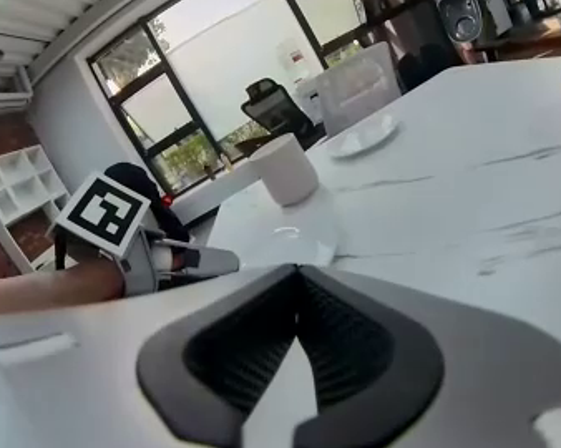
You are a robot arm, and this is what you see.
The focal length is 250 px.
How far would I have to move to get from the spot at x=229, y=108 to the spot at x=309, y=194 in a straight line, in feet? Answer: 9.3 feet
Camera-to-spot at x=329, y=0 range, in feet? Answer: 7.2 feet
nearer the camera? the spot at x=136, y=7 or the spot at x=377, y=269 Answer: the spot at x=377, y=269
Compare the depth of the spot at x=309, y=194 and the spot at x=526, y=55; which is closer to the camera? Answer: the spot at x=309, y=194
